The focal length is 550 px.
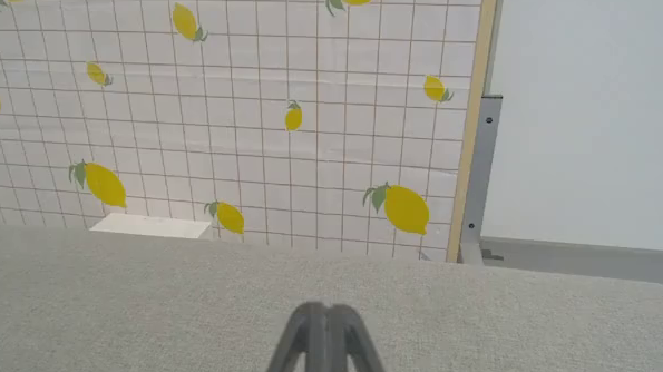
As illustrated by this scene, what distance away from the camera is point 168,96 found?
97.7 cm

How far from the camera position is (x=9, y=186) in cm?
110.3

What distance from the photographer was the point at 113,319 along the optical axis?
1.229 feet

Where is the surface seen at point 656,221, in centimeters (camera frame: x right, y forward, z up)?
(63.8, 110.1, -7.1)

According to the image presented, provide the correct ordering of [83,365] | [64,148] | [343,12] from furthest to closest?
[64,148], [343,12], [83,365]

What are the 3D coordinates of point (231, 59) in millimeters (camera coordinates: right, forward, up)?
(-163, 938, 205)

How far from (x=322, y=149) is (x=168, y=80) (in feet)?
0.948

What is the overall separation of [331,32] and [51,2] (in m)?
0.477

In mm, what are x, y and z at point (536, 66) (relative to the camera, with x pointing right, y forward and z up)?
(369, 1045, 211)

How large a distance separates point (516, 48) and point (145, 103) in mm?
665

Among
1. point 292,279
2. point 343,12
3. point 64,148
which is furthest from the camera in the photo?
point 64,148

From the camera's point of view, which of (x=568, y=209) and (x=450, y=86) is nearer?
(x=450, y=86)

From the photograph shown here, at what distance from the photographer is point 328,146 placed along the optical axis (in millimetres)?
961

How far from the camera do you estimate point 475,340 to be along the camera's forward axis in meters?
0.366

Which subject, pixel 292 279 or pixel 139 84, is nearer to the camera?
pixel 292 279

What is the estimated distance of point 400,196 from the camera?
970 millimetres

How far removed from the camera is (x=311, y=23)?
899 millimetres

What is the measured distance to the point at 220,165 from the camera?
1007 mm

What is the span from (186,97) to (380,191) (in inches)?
14.66

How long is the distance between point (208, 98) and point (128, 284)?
1.936 ft

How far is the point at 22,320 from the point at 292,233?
0.674 meters

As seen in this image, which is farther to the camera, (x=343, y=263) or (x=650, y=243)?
(x=650, y=243)

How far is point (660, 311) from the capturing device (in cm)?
42.0
